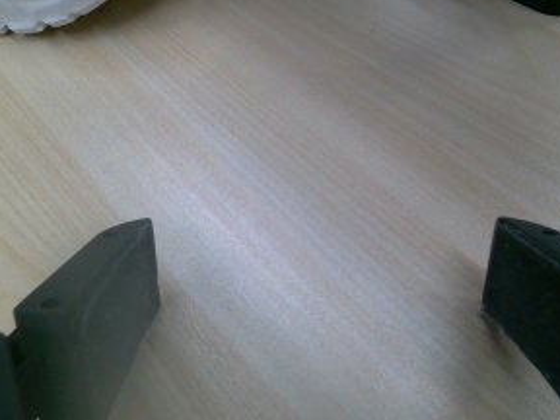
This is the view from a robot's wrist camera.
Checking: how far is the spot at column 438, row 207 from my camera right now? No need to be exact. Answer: around 11 cm
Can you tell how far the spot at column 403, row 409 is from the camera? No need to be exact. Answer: around 9 cm
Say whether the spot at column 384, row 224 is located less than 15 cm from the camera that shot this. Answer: yes
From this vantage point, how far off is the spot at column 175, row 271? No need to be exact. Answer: around 11 cm
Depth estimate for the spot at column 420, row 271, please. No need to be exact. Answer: around 11 cm
